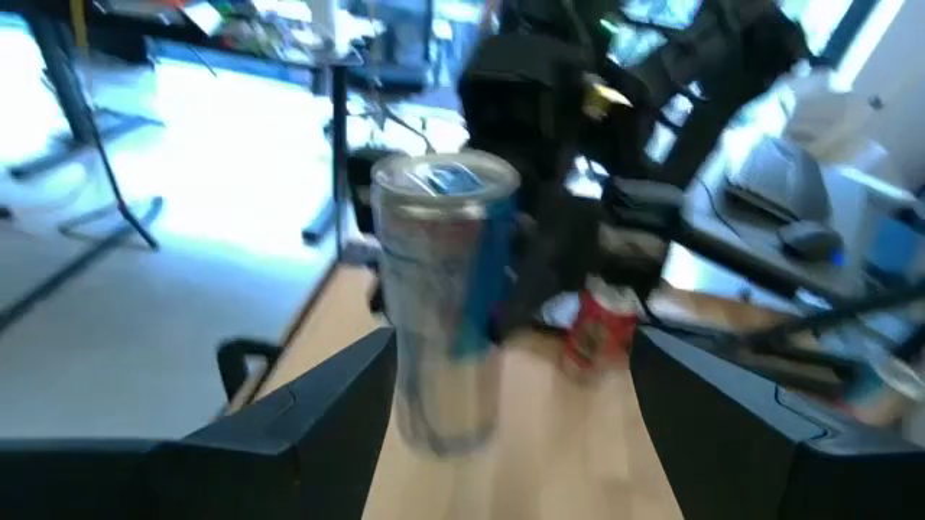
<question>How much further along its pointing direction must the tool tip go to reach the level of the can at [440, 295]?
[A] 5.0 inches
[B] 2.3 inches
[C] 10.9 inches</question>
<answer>[B] 2.3 inches</answer>
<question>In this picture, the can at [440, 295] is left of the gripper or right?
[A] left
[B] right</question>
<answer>[A] left</answer>
